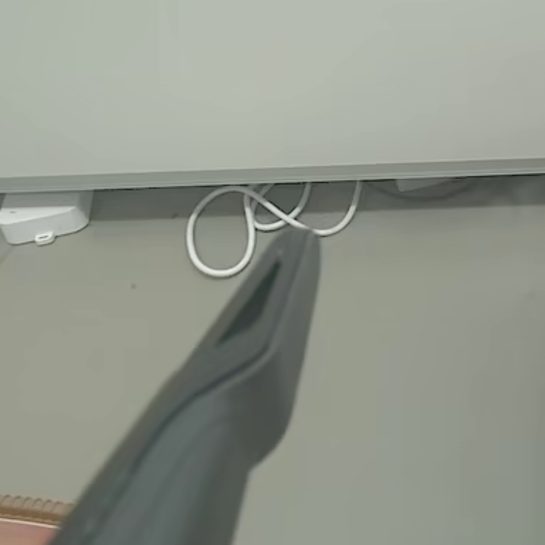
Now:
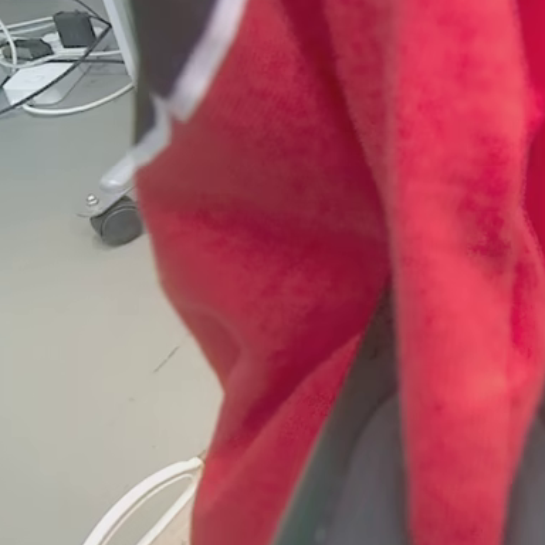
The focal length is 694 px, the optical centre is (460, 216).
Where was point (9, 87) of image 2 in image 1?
out of view
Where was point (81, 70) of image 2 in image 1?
out of view
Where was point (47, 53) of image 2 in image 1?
out of view
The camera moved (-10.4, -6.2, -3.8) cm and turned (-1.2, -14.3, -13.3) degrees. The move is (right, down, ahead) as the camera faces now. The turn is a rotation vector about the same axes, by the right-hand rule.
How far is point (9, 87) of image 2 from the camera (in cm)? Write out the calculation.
Same point in image 1: out of view, so can't triangulate
Depth ≈ 118.2 cm
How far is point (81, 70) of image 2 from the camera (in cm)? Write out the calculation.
Same point in image 1: out of view, so can't triangulate
Depth ≈ 123.6 cm
